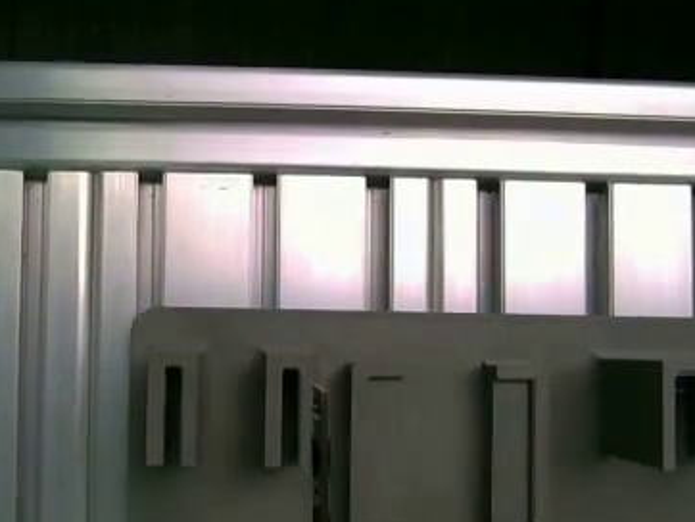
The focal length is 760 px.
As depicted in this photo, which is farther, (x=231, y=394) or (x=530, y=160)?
(x=530, y=160)

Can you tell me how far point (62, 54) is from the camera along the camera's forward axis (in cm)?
104.0

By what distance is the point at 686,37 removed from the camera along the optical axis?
118.0 cm

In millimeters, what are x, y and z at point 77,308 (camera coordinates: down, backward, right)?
(16, -250, -92)

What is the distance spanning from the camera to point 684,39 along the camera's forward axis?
1179mm

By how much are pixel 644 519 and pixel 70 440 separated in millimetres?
198

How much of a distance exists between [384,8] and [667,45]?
1.365 ft

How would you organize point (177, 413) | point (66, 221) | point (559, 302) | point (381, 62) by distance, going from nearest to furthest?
point (177, 413), point (66, 221), point (559, 302), point (381, 62)

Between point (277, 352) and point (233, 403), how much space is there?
0.025m

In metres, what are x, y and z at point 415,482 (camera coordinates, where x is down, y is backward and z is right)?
(0.075, -0.254, 0.023)

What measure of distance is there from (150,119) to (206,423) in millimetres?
106

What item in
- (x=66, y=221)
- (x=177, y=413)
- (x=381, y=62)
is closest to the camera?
(x=177, y=413)

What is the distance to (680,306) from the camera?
11.12 inches

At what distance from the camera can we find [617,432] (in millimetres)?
256

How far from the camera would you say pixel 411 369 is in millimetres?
258

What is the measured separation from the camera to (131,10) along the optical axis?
1.056 metres

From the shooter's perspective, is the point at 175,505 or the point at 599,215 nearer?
the point at 175,505

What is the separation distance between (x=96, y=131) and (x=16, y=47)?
0.894 metres

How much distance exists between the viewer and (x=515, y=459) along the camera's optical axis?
0.824 feet

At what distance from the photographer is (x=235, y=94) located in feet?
0.867

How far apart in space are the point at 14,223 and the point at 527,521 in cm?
19.8

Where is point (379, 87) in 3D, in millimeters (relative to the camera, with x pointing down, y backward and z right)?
(-60, -272, 10)

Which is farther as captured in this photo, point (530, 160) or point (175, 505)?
point (530, 160)
